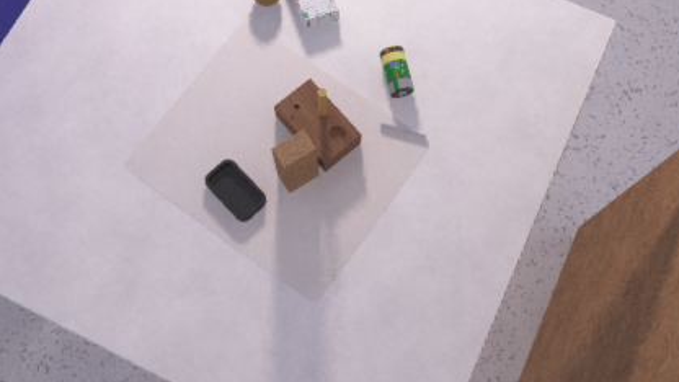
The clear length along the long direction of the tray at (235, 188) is 6.7 centimeters.
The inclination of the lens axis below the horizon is 75 deg.
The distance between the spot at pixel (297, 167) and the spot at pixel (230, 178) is 11.9 centimeters.
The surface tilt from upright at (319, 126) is 89 deg.
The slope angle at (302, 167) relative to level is 89 deg.
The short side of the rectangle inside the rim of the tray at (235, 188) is 3.5 centimeters.
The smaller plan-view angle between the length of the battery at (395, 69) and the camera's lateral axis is 78 deg.
